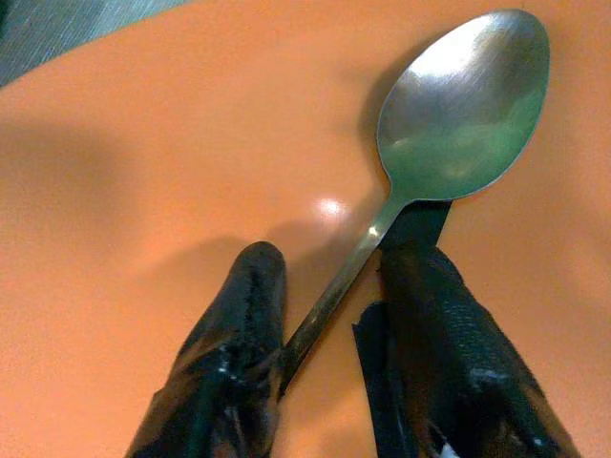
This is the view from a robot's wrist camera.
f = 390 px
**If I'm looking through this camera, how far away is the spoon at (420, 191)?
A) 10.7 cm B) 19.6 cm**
A

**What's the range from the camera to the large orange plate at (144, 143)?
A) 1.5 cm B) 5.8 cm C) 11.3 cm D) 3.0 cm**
C

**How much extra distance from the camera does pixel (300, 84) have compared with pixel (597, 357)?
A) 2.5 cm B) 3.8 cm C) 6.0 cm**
A

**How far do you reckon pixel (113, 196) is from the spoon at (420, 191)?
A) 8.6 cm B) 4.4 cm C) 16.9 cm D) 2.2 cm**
A

